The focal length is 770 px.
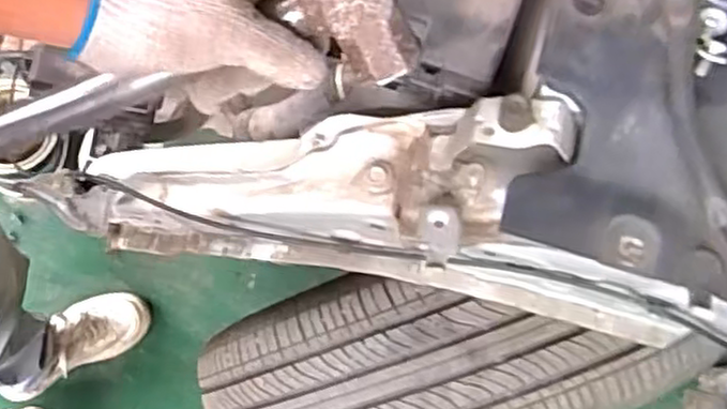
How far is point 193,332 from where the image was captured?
1.317 meters

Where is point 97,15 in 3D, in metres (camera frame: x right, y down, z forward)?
(-0.132, -0.094, 0.378)

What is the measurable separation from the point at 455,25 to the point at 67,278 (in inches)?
39.80

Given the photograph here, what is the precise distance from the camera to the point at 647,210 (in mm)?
468

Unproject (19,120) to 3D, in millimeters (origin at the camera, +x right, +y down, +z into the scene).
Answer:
(-218, -54, 474)

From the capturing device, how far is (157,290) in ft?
4.379

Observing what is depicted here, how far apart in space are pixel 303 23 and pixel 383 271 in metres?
0.226

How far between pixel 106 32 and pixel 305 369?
458mm

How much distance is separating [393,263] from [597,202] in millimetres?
173

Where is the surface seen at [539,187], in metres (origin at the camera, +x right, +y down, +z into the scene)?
(0.101, -0.009, 0.466)

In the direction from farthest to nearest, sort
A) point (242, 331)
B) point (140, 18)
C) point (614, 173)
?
point (242, 331) → point (614, 173) → point (140, 18)

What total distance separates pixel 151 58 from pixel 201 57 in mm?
26

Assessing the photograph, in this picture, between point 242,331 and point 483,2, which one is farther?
point 242,331

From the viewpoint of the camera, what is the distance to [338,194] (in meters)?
0.546

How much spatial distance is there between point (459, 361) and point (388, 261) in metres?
0.172

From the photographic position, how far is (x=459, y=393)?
709 millimetres

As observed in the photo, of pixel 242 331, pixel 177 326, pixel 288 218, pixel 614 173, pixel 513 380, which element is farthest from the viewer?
pixel 177 326

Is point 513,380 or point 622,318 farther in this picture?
point 513,380

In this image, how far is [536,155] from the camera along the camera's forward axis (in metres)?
0.502

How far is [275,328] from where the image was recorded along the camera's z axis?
78.4 cm

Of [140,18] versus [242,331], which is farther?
[242,331]

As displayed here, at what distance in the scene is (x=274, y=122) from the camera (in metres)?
0.640

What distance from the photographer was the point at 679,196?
1.527 ft
